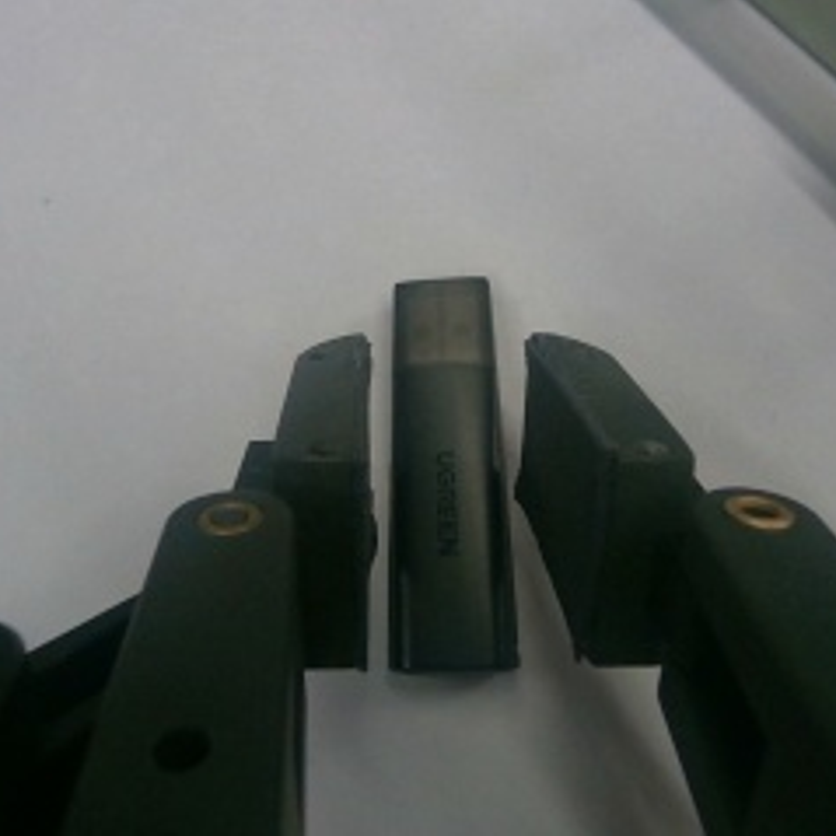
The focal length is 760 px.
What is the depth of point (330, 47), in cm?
14.9
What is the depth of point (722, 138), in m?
0.133
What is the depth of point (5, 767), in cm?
5.4
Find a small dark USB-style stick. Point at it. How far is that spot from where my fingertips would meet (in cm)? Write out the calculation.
Where the fingertips would meet: pixel (454, 460), depth ≈ 11.2 cm
Small dark USB-style stick: pixel (452, 634), depth ≈ 9.8 cm
Ahead = object depth − fingertip depth = 9.8 − 11.2 = -1.4 cm
Right of the fingertips ≈ -0.1 cm
Down from the fingertips ≈ 2.2 cm
Distance = √(ahead² + right² + down²) = √((-1.4)² + (-0.1)² + 2.2²) = 2.6 cm
